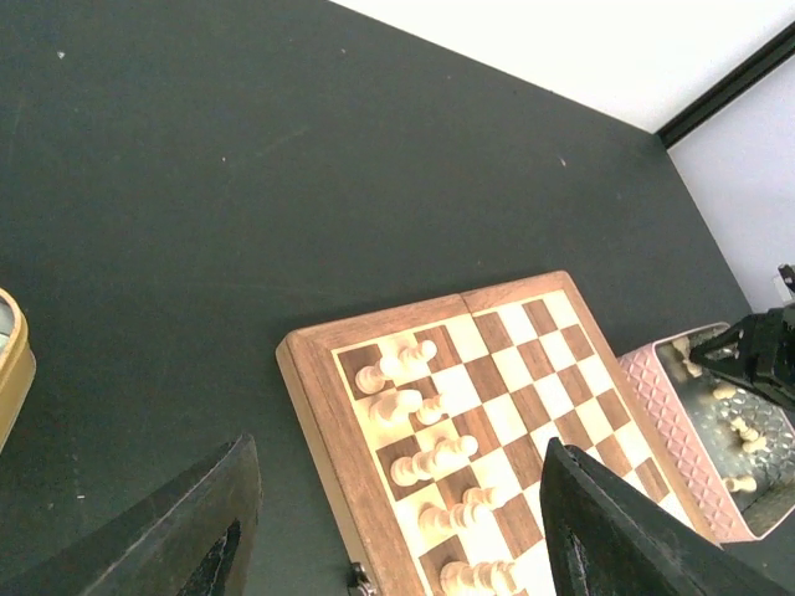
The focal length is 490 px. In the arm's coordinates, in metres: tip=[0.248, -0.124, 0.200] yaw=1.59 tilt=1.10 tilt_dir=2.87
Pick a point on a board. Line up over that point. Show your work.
Board: at (526, 360)
Going straight down, the gripper lands at: (209, 554)
Offset right in the picture ≈ 0.198 m
Offset up in the picture ≈ 0.143 m
Picture right, in the arm's axes = (cos(yaw), sin(yaw)) = (cos(1.59), sin(1.59)) = (-0.019, 1.000)
Picture up, in the arm's axes = (-sin(yaw), cos(yaw)) = (-1.000, -0.019)
Move = offset right × picture right + offset up × picture up = 0.198 × (-0.019, 1.000) + 0.143 × (-1.000, -0.019) = (-0.147, 0.195) m
Goal = tip + move = (0.248, -0.124) + (-0.147, 0.195) = (0.101, 0.071) m
Length of the move = √((-0.147)² + 0.195²) = 0.244 m
Lined up before the move (within 0.02 m)? 0.244 ≥ 0.02, so no
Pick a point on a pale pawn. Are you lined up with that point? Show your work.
Pale pawn: at (393, 409)
Going straight down, the gripper lands at: (209, 554)
Offset right in the picture ≈ 0.073 m
Offset up in the picture ≈ 0.074 m
Picture right, in the arm's axes = (cos(yaw), sin(yaw)) = (cos(1.59), sin(1.59)) = (-0.019, 1.000)
Picture up, in the arm's axes = (-sin(yaw), cos(yaw)) = (-1.000, -0.019)
Move = offset right × picture right + offset up × picture up = 0.073 × (-0.019, 1.000) + 0.074 × (-1.000, -0.019) = (-0.075, 0.072) m
Goal = tip + move = (0.248, -0.124) + (-0.075, 0.072) = (0.173, -0.052) m
Length of the move = √((-0.075)² + 0.072²) = 0.104 m
Lined up (within 0.02 m)? 0.104 ≥ 0.02, so no
